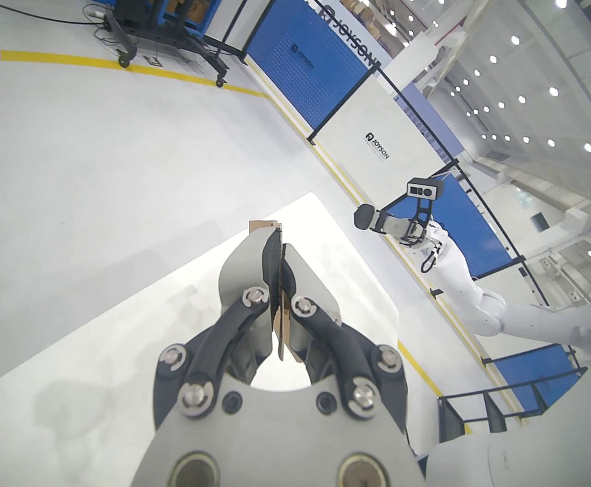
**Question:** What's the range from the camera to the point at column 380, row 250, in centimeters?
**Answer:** 272.4 cm

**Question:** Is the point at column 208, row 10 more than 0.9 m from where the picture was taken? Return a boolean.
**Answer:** true

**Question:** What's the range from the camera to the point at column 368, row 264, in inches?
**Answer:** 92.1 in

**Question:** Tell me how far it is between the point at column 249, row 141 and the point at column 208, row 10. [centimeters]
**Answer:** 160.7 cm

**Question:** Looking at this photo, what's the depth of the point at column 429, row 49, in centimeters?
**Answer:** 353.3 cm

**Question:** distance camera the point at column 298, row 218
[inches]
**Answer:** 26.8 in

